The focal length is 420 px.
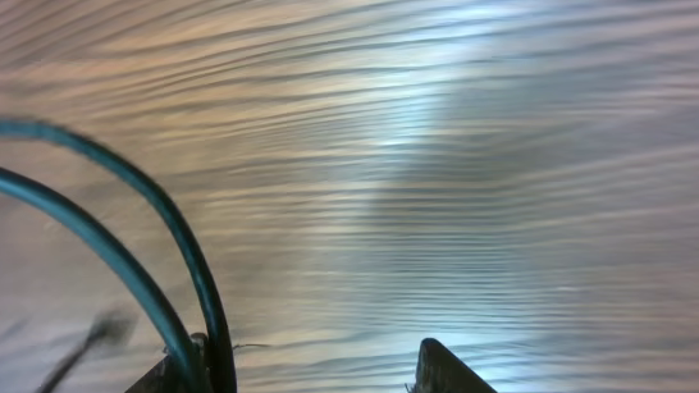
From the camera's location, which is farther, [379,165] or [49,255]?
[49,255]

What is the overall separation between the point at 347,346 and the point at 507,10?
168 mm

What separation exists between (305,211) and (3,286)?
240mm

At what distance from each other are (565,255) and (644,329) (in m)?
0.044

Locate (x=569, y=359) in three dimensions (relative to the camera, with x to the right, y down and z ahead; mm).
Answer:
(96, 72, 186)

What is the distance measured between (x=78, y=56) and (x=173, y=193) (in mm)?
91

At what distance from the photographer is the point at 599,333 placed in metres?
0.181

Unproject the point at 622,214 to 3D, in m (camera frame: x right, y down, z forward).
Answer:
(0.107, 0.007, 0.169)

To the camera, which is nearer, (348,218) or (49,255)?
(348,218)

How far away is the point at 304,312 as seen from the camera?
0.216 meters

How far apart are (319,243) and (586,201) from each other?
11.7cm

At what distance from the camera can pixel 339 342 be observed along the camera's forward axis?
0.702 feet

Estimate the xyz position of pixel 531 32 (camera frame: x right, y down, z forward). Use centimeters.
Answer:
(7.0, -6.3, 16.4)

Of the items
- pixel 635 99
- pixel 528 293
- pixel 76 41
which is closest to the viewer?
pixel 635 99

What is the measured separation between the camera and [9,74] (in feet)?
0.765

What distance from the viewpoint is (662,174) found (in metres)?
0.163

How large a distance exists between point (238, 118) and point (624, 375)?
20.8cm

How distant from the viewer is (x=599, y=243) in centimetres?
17.4

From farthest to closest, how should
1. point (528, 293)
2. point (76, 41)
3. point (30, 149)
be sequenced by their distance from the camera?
1. point (30, 149)
2. point (76, 41)
3. point (528, 293)

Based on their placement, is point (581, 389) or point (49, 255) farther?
point (49, 255)

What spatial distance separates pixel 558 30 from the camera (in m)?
0.162

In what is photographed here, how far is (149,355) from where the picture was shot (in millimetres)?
251

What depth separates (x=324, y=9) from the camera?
18.1 centimetres
